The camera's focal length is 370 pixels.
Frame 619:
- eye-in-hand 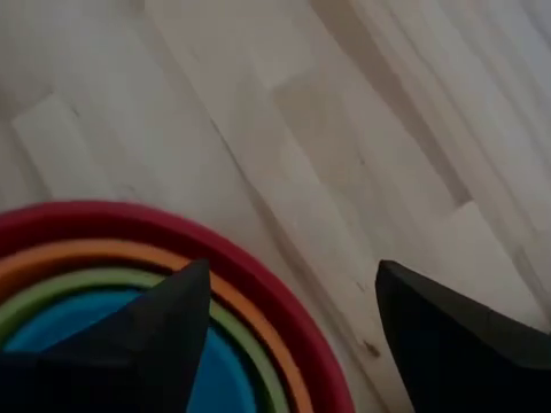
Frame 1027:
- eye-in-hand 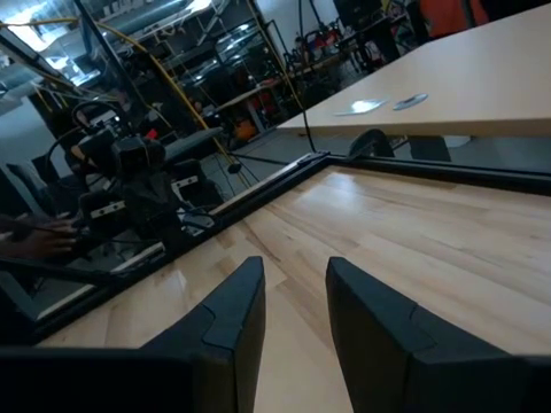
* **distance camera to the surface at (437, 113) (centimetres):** 68.5
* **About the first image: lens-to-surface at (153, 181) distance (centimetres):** 27.6
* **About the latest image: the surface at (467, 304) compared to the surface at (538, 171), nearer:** surface at (467, 304)
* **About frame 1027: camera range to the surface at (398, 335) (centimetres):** 6.4
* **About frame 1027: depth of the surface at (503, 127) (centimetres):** 52.8
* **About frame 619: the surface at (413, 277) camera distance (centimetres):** 9.1
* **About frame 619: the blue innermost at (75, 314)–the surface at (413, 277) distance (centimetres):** 18.2
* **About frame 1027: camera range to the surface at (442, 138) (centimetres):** 68.7
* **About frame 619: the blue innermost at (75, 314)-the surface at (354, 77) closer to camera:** blue innermost at (75, 314)
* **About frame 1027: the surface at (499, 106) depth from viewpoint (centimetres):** 57.2
